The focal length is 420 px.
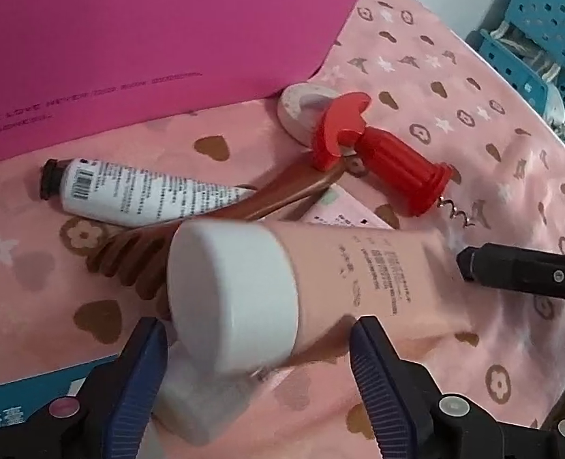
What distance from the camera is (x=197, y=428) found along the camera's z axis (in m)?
0.122

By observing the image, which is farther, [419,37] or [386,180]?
[419,37]

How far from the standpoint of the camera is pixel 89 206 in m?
0.161

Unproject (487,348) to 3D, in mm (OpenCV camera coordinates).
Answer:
(110, 64, 200)

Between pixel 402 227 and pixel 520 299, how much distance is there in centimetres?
9.2

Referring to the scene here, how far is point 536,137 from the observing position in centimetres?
35.7

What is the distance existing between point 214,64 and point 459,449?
19.8 cm

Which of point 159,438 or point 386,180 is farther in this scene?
point 386,180

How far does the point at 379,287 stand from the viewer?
14.1 centimetres

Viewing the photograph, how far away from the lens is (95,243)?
0.539ft

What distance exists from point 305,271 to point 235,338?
1.17 inches

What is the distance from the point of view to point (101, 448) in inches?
2.55

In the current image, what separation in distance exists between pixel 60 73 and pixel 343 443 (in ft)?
0.630

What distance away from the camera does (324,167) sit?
8.00 inches

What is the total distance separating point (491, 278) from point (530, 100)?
2.578ft

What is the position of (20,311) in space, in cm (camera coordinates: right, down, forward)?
(-10.0, 3.2, 13.7)

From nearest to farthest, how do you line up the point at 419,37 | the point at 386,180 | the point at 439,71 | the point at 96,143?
the point at 96,143
the point at 386,180
the point at 439,71
the point at 419,37

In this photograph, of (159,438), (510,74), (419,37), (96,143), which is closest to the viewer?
(159,438)

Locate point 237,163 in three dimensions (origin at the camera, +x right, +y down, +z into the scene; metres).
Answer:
(-0.023, -0.034, 0.215)

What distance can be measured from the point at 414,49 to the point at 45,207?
0.359 meters

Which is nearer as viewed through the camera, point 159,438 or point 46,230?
point 159,438

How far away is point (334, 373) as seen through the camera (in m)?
0.167

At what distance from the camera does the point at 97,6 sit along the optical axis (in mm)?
134
